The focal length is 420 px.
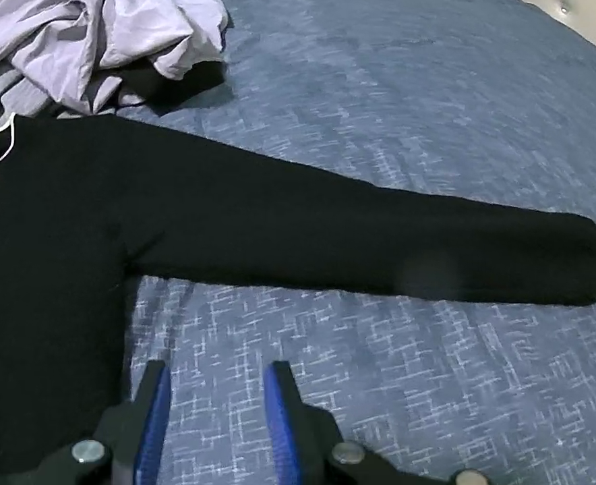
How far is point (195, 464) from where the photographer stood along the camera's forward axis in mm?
197

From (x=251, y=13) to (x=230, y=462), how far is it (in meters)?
0.641

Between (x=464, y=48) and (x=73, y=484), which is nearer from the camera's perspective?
(x=73, y=484)

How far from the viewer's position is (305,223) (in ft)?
0.945

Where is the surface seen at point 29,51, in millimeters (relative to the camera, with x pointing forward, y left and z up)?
(387, 313, 244)

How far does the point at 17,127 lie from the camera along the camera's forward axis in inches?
14.54

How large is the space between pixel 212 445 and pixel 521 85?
49.1 cm

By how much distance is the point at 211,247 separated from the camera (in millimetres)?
279

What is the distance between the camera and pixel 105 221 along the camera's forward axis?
11.52 inches

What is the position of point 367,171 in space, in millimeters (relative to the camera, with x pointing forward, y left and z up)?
(343, -60, 59)

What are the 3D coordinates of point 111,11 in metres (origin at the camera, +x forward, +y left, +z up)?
(0.373, 0.192, 0.262)

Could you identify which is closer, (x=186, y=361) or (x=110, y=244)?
(x=186, y=361)

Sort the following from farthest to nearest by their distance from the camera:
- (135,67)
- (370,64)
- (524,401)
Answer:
1. (370,64)
2. (135,67)
3. (524,401)

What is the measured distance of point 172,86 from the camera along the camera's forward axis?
404 millimetres

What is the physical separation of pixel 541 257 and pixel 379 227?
4.82 inches

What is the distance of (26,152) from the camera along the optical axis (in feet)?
1.189

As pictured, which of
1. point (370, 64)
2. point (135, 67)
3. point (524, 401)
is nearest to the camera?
point (524, 401)

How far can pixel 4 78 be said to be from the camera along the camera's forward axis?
39.0cm

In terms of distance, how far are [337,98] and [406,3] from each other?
13.58 inches

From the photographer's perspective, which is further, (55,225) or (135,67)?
(135,67)

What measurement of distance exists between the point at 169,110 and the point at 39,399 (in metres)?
0.326

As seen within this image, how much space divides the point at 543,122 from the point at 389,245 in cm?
26.5

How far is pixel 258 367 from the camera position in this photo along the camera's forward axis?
23.8 centimetres
